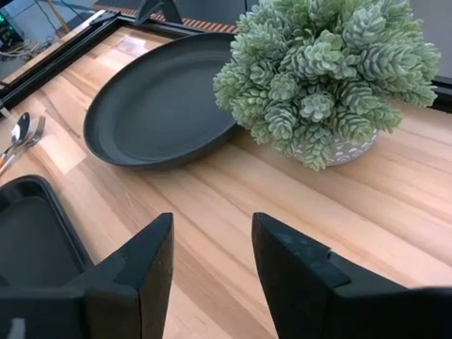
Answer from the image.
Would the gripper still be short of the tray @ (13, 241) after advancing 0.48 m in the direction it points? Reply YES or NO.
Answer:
NO.
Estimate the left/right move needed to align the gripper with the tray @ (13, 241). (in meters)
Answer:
Roughly 0.221 m to the left for the tray @ (13, 241).
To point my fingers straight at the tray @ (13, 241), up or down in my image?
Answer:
In the picture, down.
